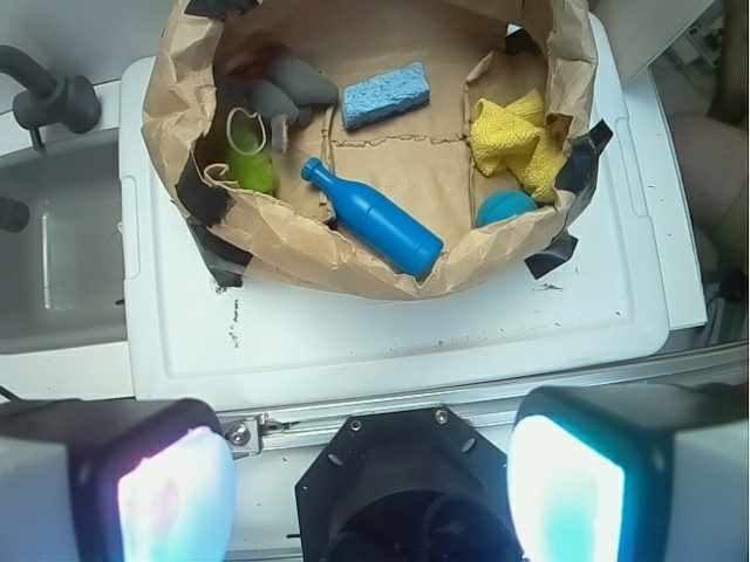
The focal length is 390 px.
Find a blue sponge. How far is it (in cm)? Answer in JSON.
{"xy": [384, 97], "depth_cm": 27.8}
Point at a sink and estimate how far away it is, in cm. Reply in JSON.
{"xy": [58, 251], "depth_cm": 31.6}
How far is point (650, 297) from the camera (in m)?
0.283
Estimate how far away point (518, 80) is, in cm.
28.9
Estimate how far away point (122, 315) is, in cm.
30.6
